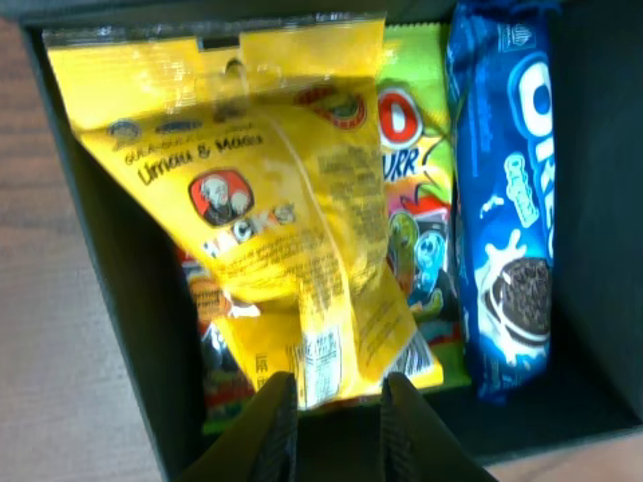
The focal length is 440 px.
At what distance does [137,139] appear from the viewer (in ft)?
0.447

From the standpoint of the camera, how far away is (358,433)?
0.193 metres

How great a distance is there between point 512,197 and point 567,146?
0.043 metres

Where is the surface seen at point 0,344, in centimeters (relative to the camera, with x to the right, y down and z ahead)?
(-16.1, 5.2, 22.2)

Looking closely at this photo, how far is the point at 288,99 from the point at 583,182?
0.436 feet

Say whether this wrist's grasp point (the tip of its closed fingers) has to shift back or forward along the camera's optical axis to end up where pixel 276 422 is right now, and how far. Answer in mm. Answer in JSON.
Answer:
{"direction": "back", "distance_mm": 22}

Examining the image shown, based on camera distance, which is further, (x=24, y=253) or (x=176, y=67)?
(x=24, y=253)

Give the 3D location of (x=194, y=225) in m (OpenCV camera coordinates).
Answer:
(-0.041, -0.005, 0.142)

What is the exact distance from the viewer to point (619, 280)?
0.174 m

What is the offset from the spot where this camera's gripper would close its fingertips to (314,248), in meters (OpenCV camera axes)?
(-0.005, -0.031, 0.054)

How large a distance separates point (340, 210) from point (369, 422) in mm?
104

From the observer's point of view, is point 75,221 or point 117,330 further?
point 75,221

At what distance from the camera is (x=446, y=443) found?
0.204 ft

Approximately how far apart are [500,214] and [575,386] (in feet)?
0.304

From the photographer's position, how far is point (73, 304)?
219 millimetres

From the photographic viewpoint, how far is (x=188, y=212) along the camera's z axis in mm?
140

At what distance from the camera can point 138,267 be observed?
0.160 m

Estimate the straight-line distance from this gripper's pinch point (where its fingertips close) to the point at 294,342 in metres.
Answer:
0.071

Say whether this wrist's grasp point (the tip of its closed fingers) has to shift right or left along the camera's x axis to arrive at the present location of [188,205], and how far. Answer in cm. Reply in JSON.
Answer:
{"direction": "left", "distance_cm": 4.5}

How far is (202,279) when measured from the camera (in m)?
0.188

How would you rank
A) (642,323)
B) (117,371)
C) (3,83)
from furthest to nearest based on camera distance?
(117,371), (3,83), (642,323)

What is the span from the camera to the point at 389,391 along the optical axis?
0.084 meters

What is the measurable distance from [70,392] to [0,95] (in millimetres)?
149

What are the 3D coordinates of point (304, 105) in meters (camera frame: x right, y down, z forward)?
(-0.006, -0.049, 0.159)

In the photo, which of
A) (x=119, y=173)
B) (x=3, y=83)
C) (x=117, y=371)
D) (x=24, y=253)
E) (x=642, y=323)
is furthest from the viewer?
(x=117, y=371)

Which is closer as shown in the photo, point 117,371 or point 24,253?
point 24,253

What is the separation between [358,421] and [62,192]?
172mm
